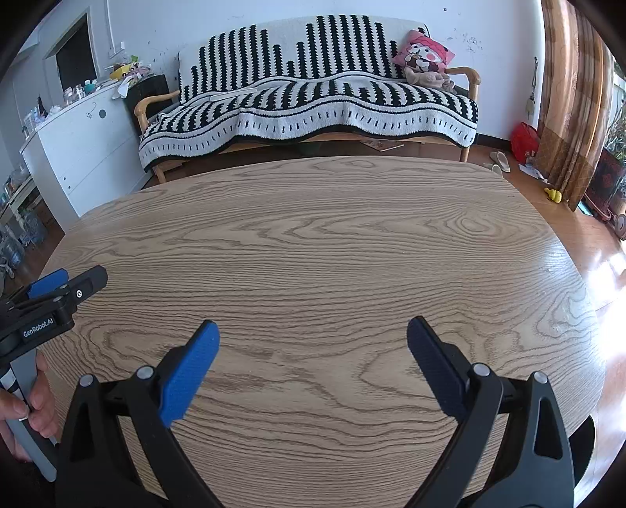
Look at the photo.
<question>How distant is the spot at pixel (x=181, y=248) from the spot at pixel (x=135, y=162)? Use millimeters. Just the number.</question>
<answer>1651</answer>
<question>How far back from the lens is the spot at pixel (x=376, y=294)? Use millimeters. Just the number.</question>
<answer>234</answer>
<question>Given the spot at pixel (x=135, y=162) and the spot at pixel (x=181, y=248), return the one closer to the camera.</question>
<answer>spot at pixel (x=181, y=248)</answer>
